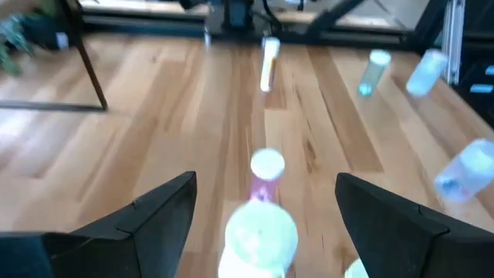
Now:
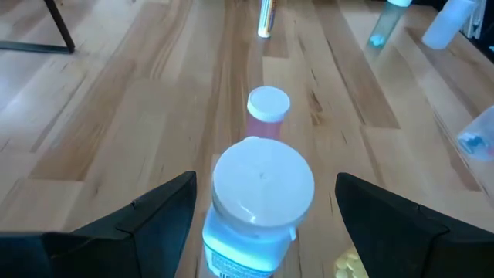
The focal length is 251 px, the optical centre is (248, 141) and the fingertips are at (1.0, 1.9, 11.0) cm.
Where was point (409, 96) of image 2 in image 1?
[393, 142]
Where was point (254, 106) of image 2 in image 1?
[256, 167]
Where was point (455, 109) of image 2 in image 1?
[434, 153]
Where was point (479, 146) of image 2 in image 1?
[454, 187]
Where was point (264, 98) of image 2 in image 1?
[264, 160]
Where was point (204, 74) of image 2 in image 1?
[215, 127]
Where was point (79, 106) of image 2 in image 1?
[113, 160]
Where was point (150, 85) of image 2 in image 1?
[171, 138]
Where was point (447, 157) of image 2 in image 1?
[425, 198]
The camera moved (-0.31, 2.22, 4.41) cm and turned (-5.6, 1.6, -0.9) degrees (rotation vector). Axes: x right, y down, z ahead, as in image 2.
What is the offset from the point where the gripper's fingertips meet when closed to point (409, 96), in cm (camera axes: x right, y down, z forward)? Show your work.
Match in image 1: (393, 142)
Lens distortion: small
With the camera's turn undone = (393, 142) rotated by (5.6, -1.6, 0.9) degrees = (384, 120)
Shift in x = 384 - 409 = -25 px
Pixels from centre = 384 - 248 = 136 px
Depth = (focal length × move right - pixels from centre × move ahead) / shift = (251 × (-0.31) - 136 × 4.41) / (-25) = (-77.81 - 599.76) / (-25) = -677.57 / (-25) = 27.1 cm
Right of the camera ≈ 17.6 cm
Down from the camera ≈ -4.8 cm
Offset = (right, down, depth) - fingertips = (17.6, -4.8, 27.1) - (1.0, 1.9, 11.0) = (16.6, -6.7, 16.1) cm
Is that point where the fingertips would close? no
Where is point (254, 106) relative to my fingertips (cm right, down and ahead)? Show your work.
Match in image 1: (256, 167)
Lens distortion: small
With the camera's turn undone = (256, 167) rotated by (5.6, -1.6, 0.9) degrees = (249, 142)
Shift in y = 142 - 106 = 36 px
Pixels from centre = 142 - 141 = 1 px
Depth = (focal length × move down - pixels from centre × move ahead) / shift = (251 × 2.22 - 1 × 4.41) / 36 = (557.22 - 4.41) / 36 = 552.81 / 36 = 15.4 cm
Right of the camera = (x - centre x) × depth / focal length = (254 - 248) × 15.4 / 251 = 0.4 cm
Down from the camera = (y - centre y) × depth / focal length = (106 - 141) × 15.4 / 251 = -2.1 cm
Offset = (right, down, depth) - fingertips = (0.4, -2.1, 15.4) - (1.0, 1.9, 11.0) = (-0.6, -4.0, 4.4) cm
Is that point where the fingertips would close? no
